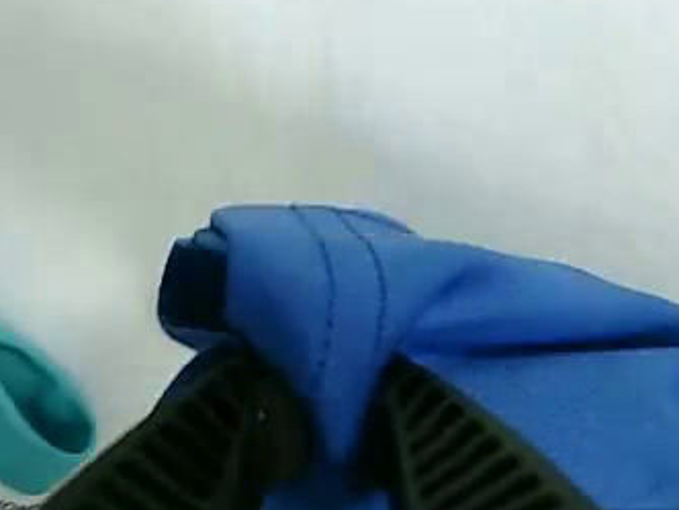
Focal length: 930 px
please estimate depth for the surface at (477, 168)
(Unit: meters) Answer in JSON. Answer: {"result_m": 0.220}
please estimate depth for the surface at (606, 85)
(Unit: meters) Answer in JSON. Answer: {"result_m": 0.213}
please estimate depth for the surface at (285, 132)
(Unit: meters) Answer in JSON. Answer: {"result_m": 0.221}
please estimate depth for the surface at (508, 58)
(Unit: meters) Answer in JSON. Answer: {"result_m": 0.213}
